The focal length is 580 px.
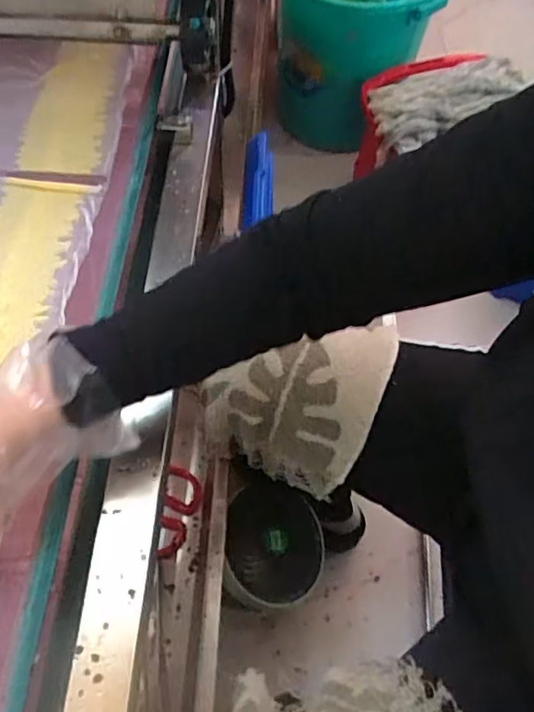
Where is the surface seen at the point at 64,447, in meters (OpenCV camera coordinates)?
(-0.126, 0.057, 0.355)

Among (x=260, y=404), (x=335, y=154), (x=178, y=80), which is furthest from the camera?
(x=335, y=154)

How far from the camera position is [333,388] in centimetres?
49.9

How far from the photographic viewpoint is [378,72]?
109.9 centimetres

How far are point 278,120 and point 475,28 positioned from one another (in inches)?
30.20

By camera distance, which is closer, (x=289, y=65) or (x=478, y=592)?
(x=478, y=592)

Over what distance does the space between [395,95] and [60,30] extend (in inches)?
23.92

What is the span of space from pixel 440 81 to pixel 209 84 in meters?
0.505

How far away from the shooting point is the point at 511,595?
52.9 centimetres

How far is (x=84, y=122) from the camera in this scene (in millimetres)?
572

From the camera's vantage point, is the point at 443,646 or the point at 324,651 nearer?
the point at 443,646

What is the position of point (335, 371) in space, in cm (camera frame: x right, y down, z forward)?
(5.9, 1.3, 50.1)

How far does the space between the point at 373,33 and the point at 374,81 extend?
8.1 centimetres

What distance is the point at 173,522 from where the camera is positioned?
64.0cm

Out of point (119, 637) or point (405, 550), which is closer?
point (119, 637)

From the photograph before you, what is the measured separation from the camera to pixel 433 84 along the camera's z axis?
0.976 meters

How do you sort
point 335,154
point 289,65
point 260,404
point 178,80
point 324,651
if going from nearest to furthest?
1. point 260,404
2. point 178,80
3. point 324,651
4. point 289,65
5. point 335,154

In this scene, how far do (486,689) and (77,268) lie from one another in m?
0.493

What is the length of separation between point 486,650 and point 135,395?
1.250 ft

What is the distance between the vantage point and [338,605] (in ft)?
2.785

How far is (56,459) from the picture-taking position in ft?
1.161

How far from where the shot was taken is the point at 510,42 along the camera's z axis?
5.387 feet

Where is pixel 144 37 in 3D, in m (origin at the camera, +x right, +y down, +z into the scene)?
(-0.127, -0.330, 0.575)
